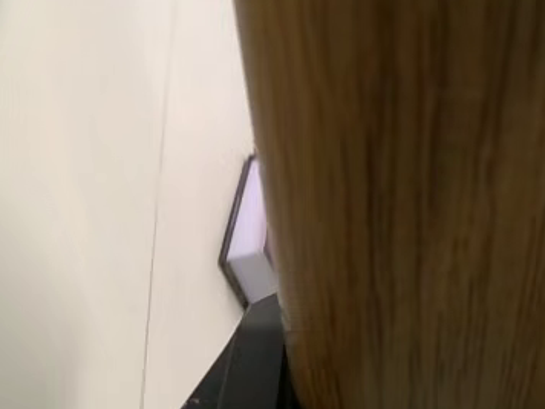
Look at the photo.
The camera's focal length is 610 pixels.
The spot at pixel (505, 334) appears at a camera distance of 0.052 m.
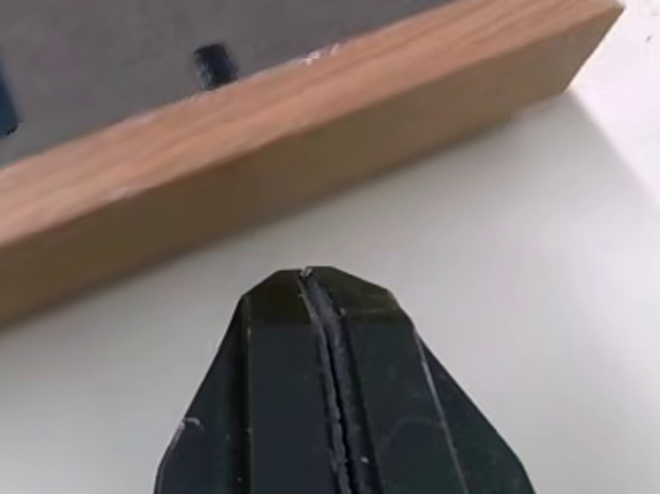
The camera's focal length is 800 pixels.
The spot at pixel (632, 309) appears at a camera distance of 0.125 m.
